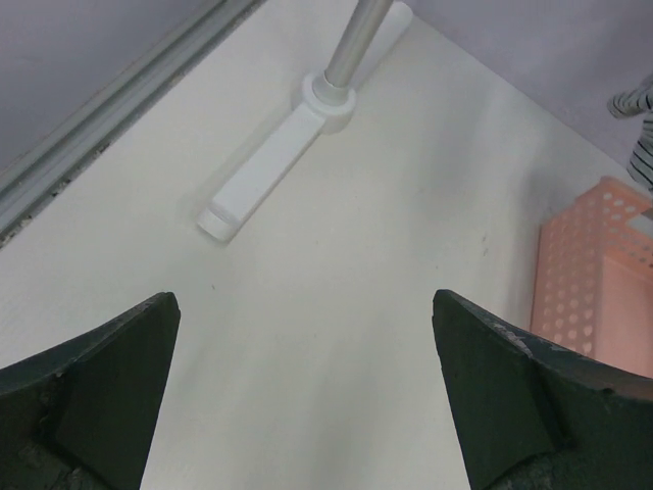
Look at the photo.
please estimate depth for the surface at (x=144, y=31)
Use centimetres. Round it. 41
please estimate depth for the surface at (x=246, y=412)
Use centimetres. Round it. 31
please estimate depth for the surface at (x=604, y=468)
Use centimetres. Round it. 7
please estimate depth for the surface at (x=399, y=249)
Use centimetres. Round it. 41
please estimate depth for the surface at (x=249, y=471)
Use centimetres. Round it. 30
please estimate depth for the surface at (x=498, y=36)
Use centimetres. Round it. 53
